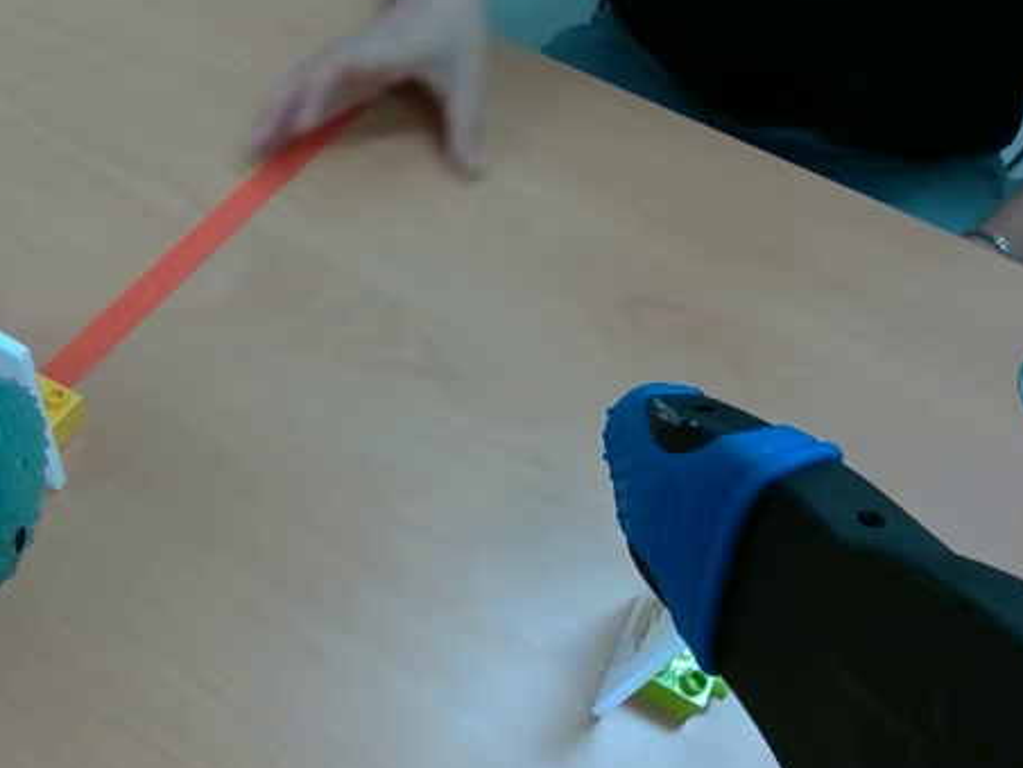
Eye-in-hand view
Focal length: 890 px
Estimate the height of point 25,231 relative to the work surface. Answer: Its height is 0.000 metres.
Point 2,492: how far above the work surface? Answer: Its height is 0.256 metres.
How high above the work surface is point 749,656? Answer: It's 0.275 metres up.
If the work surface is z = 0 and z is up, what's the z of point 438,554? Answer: Its height is 0.000 metres.
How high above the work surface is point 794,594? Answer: Its height is 0.287 metres.
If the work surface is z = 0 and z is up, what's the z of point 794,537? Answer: Its height is 0.291 metres.
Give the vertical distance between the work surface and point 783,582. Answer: It's 0.286 metres up.
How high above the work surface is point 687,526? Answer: It's 0.274 metres up.
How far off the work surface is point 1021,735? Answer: It's 0.307 metres up.
